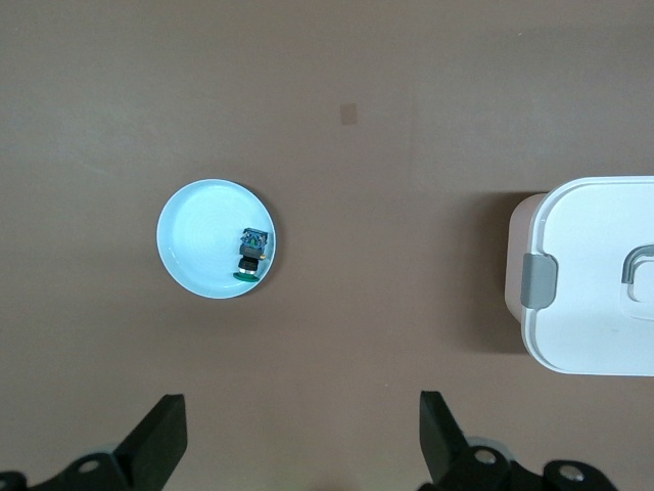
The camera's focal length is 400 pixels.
(1) With the blue switch near (248, 254) as the goal, is the required motion of the box near (593, 307) to the left or to the right in the image?
A. left B. right
Solution: A. left
(2) Will moving the gripper forward by 40 centimetres undershoot the box near (593, 307) at the fingertips?
A. Yes B. No
Solution: B. No
